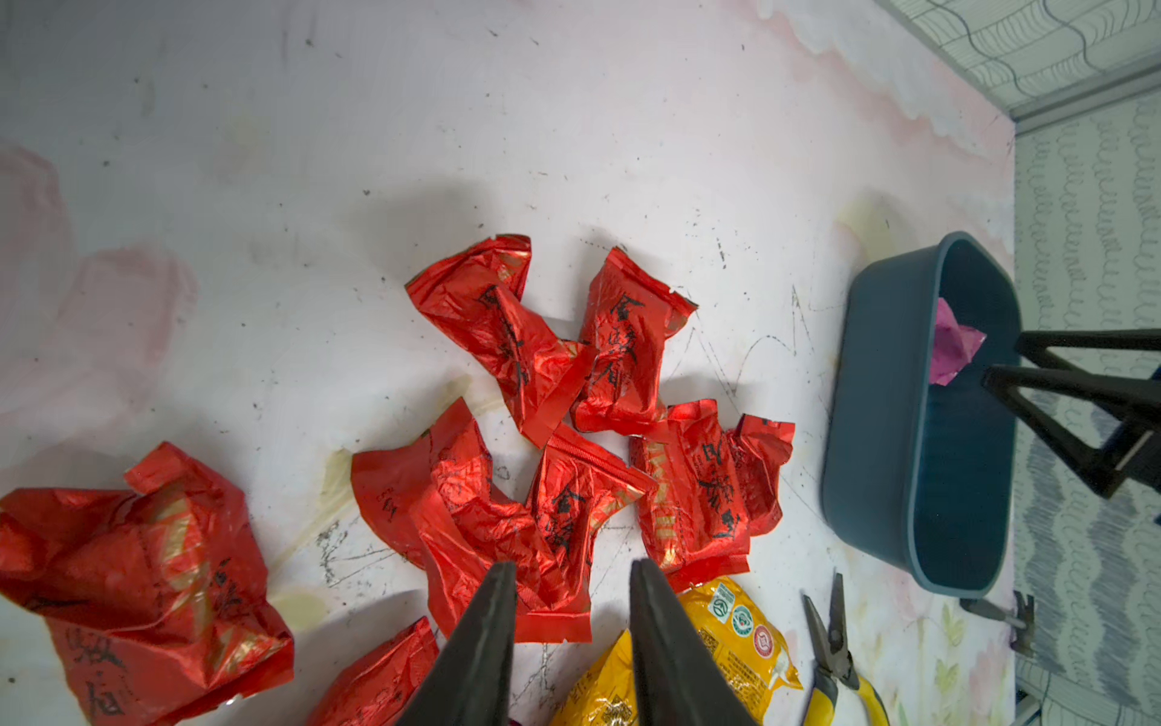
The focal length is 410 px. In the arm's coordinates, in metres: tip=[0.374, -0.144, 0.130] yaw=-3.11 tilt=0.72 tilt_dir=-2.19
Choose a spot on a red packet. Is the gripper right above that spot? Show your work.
Red packet: at (566, 503)
Where the gripper would land: (480, 500)
Error right in the image ~ 0.045 m
Error up in the image ~ -0.008 m
Image right, in the arm's axes = (cos(yaw), sin(yaw)) = (cos(-3.11), sin(-3.11)) = (-1.000, -0.032)
Image up, in the arm's axes = (-sin(yaw), cos(yaw)) = (0.032, -1.000)
Move = error right * image right + error up * image up = 0.045 * (-1.000, -0.032) + (-0.008) * (0.032, -1.000) = (-0.045, 0.007) m
Target = tip + move = (0.374, -0.144) + (-0.045, 0.007) = (0.329, -0.137) m
Length of the move = sqrt((-0.045)**2 + 0.007**2) = 0.046 m
Lined up (within 0.02 m)? 0.046 >= 0.02, so no
